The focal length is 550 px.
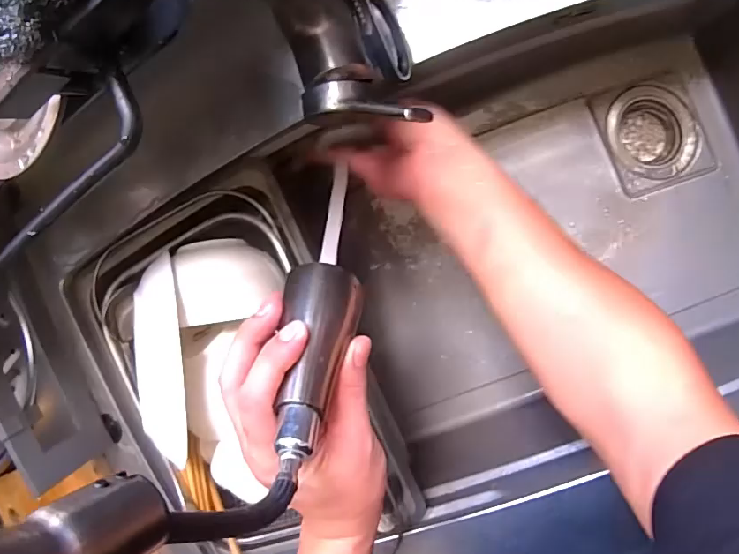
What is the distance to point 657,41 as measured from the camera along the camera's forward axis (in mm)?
514

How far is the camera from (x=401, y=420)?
624 millimetres

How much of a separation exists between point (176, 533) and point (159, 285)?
277 mm

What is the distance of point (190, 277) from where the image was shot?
411mm

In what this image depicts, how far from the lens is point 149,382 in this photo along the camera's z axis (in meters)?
0.39

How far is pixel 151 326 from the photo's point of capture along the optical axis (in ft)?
1.27

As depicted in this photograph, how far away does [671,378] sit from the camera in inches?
11.18

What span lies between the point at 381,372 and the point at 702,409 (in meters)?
0.40

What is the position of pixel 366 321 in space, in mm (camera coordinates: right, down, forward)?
(-4, 52, 638)

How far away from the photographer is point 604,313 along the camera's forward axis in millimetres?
313

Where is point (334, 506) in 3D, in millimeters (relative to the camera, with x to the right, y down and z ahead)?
(-22, 132, 294)

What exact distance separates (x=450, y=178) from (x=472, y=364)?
274 millimetres

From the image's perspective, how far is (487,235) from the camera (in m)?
0.36

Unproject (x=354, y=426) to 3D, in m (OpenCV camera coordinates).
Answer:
(-0.009, 0.084, 0.297)

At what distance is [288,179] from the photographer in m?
0.52
